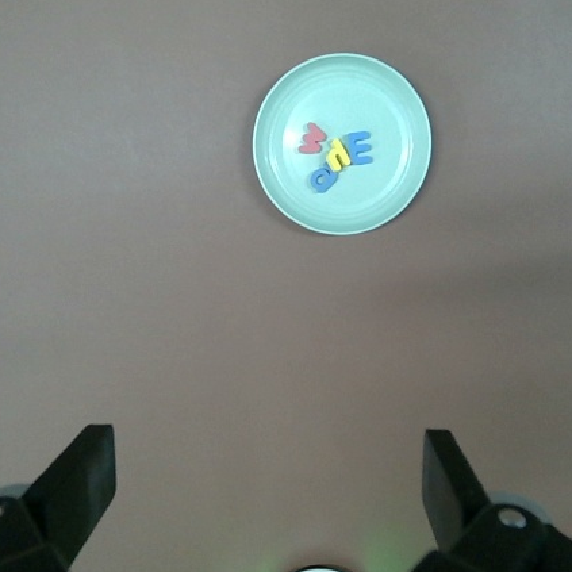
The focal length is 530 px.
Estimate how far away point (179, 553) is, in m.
0.72
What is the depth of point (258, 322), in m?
0.65
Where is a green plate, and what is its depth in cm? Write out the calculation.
Location: (336, 189)
Endpoints: (342, 54), (342, 234)
Size in the image = 234 - 54 = 180 px
Real size ≈ 19.9 cm
Depth = focal length · real size / size in the image = 530 · 19.9 / 180 = 58.6 cm
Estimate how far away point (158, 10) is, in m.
0.59
